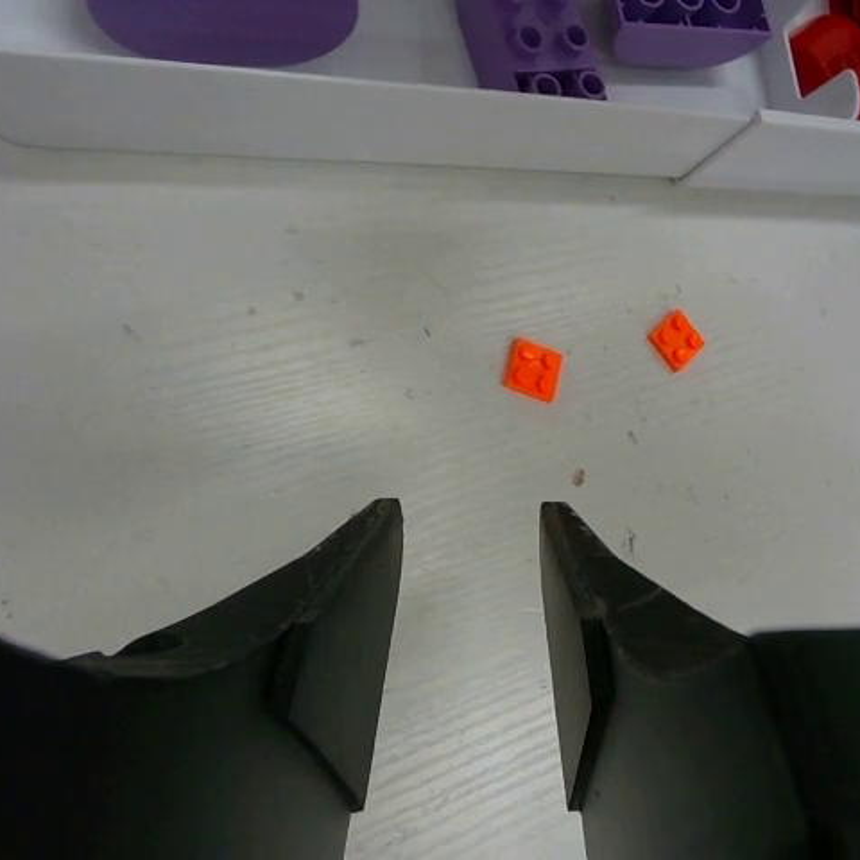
From the wrist camera's view, if the gripper slides left, is it moving away from or toward the small orange brick @ <676, 339>? Return JSON. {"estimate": "away from"}
Where should a robot be, right or left of the small orange brick @ <676, 339>, to pull it away from the side edge of the picture it's nearest? Return JSON. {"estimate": "left"}
